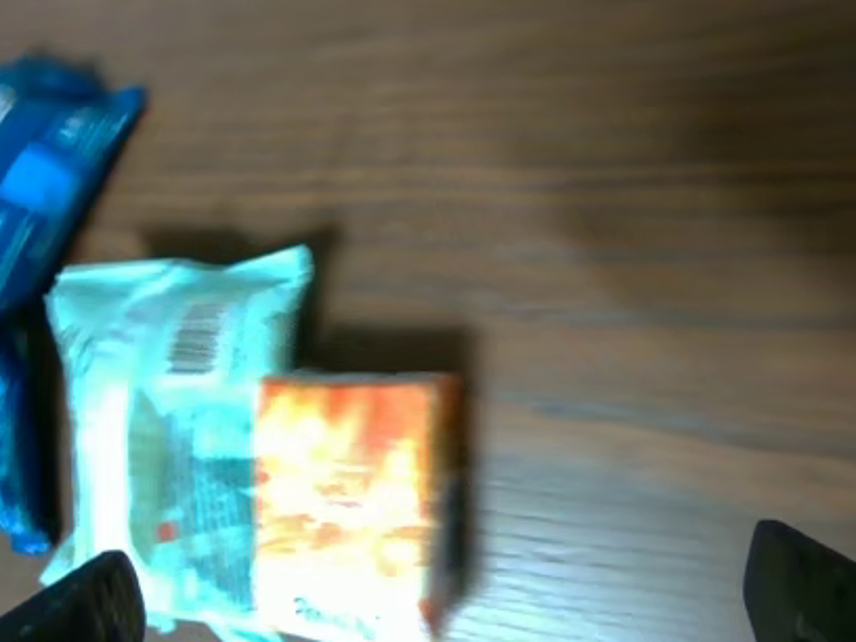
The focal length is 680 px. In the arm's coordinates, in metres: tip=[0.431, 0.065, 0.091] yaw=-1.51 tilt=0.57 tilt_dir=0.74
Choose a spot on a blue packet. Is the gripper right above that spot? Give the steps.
Blue packet: pixel (49, 122)
Spot straight below the gripper: (559, 478)
Offset right in the picture: about -0.163 m
Offset up in the picture: about 0.109 m
Picture right, in the arm's axes = (cos(yaw), sin(yaw)) = (cos(-1.51), sin(-1.51)) = (0.061, -0.998)
Picture up, in the arm's axes = (-sin(yaw), cos(yaw)) = (0.998, 0.061)
Move = offset right * picture right + offset up * picture up = -0.163 * (0.061, -0.998) + 0.109 * (0.998, 0.061) = (0.099, 0.169) m
Target = tip + move = (0.431, 0.065) + (0.099, 0.169) = (0.530, 0.234) m
Distance to move = sqrt(0.099^2 + 0.169^2) = 0.196 m
Lined up (within 0.02 m)? 0.196 >= 0.02, so no
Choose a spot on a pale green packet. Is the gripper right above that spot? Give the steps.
Pale green packet: pixel (170, 328)
Spot straight below the gripper: (559, 478)
Offset right in the picture: about -0.100 m
Offset up in the picture: about 0.040 m
Picture right, in the arm's axes = (cos(yaw), sin(yaw)) = (cos(-1.51), sin(-1.51)) = (0.061, -0.998)
Picture up, in the arm's axes = (-sin(yaw), cos(yaw)) = (0.998, 0.061)
Move = offset right * picture right + offset up * picture up = -0.100 * (0.061, -0.998) + 0.040 * (0.998, 0.061) = (0.034, 0.102) m
Target = tip + move = (0.431, 0.065) + (0.034, 0.102) = (0.465, 0.167) m
Distance to move = sqrt(0.034^2 + 0.102^2) = 0.108 m
Lined up (within 0.02 m)? 0.108 >= 0.02, so no
